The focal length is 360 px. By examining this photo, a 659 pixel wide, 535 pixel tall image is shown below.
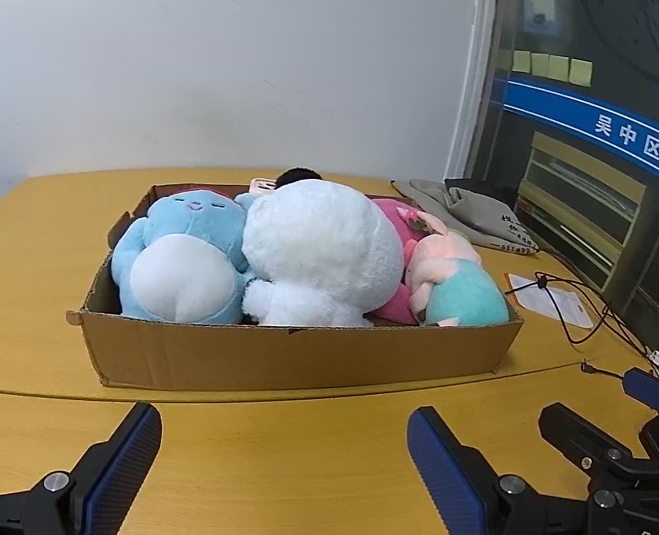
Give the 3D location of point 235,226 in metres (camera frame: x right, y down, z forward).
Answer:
(-0.094, -0.042, 0.356)

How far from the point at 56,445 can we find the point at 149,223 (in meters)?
0.233

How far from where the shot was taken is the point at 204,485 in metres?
0.226

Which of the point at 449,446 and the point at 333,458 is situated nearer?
the point at 449,446

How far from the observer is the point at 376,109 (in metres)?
0.979

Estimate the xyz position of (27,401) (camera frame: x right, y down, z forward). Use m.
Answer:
(-0.282, 0.120, 0.234)

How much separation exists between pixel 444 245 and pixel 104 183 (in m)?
0.772

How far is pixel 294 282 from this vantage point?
317 millimetres

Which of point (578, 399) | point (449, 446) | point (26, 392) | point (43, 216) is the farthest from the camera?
point (43, 216)

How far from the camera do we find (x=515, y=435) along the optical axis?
0.323 m

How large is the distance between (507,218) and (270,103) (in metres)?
0.688

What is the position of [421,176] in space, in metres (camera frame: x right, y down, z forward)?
(0.304, -0.299, 1.129)

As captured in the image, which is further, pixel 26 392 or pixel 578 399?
pixel 578 399

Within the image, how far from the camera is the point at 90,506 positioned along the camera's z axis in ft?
0.177

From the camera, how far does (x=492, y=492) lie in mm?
70

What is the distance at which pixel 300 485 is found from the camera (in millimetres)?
245

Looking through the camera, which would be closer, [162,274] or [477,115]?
[162,274]

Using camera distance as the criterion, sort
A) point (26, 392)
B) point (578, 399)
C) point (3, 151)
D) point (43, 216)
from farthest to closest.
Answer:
1. point (3, 151)
2. point (43, 216)
3. point (578, 399)
4. point (26, 392)

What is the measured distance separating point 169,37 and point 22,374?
849 millimetres

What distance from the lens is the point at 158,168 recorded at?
88.7 centimetres

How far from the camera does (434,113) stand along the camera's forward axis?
1.028m

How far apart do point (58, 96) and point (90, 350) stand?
87.1cm

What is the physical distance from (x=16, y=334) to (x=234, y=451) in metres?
0.298
